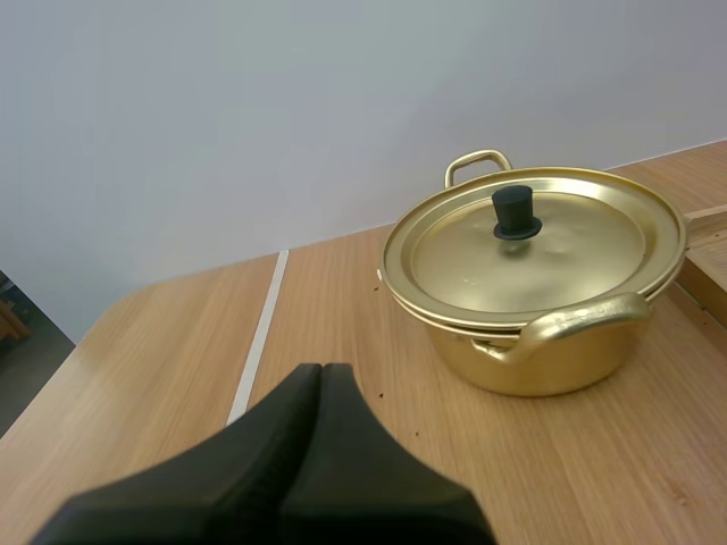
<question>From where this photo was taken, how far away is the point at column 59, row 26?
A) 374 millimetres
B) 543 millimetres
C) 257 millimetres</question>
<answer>A</answer>
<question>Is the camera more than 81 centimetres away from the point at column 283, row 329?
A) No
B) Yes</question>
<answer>A</answer>
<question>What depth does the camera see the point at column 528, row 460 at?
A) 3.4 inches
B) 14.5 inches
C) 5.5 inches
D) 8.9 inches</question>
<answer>D</answer>
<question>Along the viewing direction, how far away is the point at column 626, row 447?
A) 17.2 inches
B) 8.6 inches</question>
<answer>B</answer>
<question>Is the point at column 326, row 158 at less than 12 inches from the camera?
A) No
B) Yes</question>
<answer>A</answer>
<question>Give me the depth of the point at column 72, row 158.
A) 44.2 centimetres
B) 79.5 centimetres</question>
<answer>A</answer>
